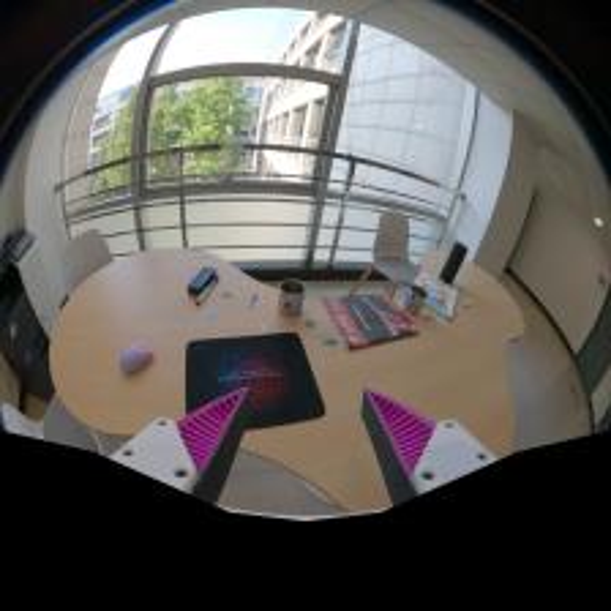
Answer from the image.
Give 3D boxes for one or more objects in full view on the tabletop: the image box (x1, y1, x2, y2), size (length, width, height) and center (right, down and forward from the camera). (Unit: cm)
- pink purple computer mouse: [120, 344, 153, 374], [9.3, 5.6, 3.6], [-40.4, 12.9, 45.3] cm

